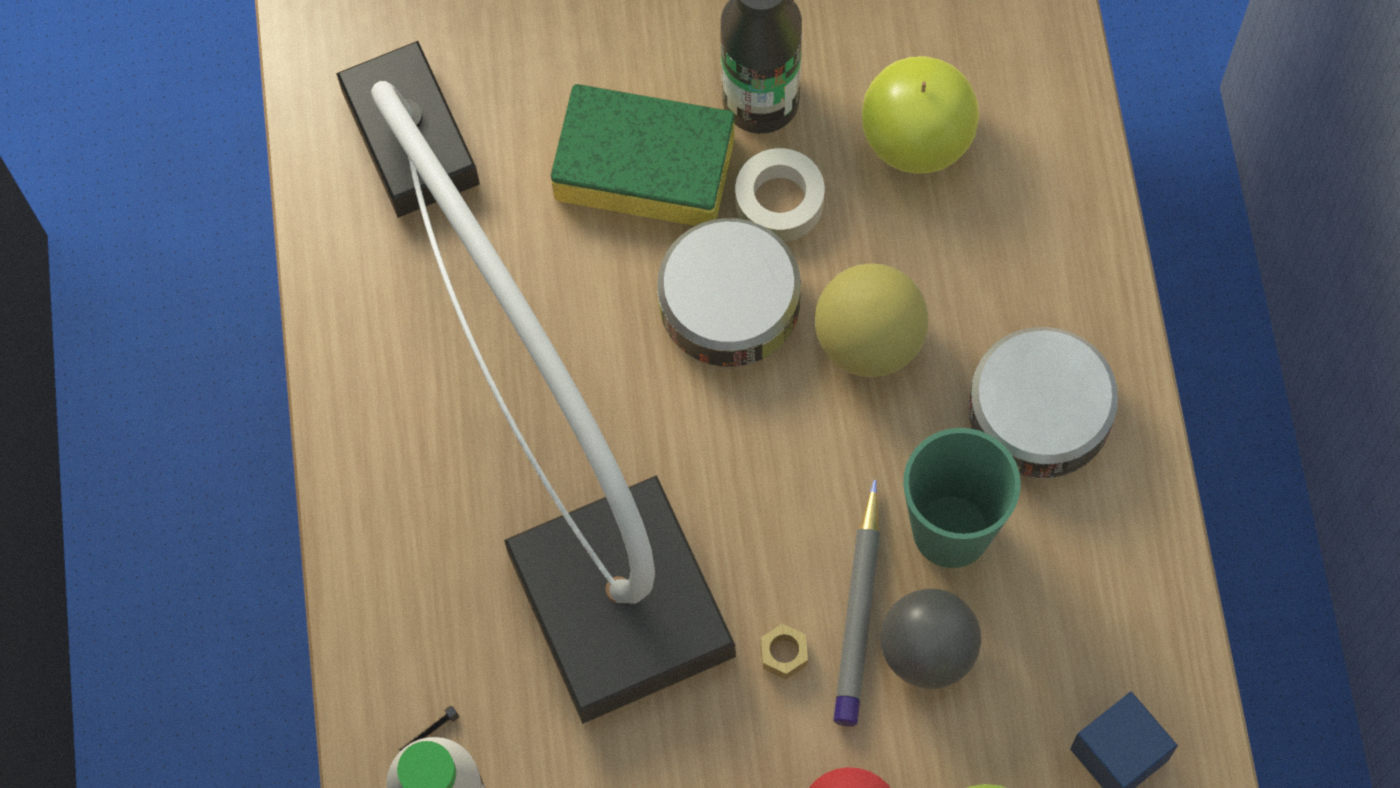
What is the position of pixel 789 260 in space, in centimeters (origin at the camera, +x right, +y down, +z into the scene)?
(5.3, -7.9, 165.0)

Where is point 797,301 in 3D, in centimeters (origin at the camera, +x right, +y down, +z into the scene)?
(5.8, -5.5, 164.5)

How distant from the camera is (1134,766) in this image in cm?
153.6

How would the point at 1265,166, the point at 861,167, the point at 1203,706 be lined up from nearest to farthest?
1. the point at 1203,706
2. the point at 861,167
3. the point at 1265,166

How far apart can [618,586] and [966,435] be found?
21.3 centimetres

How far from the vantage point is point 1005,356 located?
162.7 centimetres

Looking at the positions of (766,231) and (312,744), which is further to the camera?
(312,744)

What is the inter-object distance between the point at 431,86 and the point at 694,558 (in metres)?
0.34

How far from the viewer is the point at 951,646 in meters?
1.55

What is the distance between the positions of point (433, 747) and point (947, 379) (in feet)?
1.30

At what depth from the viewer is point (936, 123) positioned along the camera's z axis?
5.421 ft

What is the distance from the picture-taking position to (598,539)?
5.239 feet

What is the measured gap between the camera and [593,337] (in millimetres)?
1673

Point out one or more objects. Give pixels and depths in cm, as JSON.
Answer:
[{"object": "block", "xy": [1123, 745], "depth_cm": 154.0}]

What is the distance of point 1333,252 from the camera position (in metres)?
2.11

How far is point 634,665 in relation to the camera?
1.57 m

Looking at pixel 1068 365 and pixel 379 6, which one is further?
pixel 379 6

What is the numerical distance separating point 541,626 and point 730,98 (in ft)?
1.14
